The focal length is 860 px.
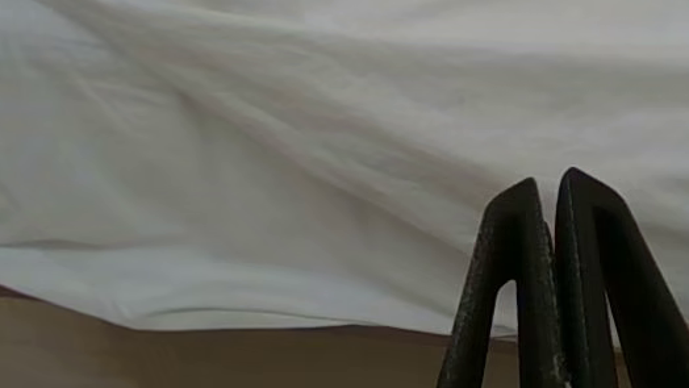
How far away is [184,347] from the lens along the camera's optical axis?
97.0 cm

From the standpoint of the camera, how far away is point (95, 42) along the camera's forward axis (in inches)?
25.67

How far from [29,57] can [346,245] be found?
274 millimetres

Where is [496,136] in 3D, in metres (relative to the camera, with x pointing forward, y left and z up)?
(0.474, -0.086, 0.032)

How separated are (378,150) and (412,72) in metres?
0.054

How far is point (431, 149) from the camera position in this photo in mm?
493

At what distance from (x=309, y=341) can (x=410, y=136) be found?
436 millimetres

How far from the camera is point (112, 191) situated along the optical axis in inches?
29.26

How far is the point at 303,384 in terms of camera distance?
0.953m

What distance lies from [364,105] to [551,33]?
115 millimetres

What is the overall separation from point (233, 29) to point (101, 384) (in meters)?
0.709

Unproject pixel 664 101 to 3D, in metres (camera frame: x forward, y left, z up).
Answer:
(0.436, -0.169, 0.049)

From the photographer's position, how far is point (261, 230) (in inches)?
27.97

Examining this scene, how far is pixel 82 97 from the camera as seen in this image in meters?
0.689

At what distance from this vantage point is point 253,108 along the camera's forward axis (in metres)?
0.566

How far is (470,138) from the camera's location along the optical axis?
1.575 ft

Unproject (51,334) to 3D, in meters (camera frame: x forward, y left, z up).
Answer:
(1.195, 0.380, -0.188)

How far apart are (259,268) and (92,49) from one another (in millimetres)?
213
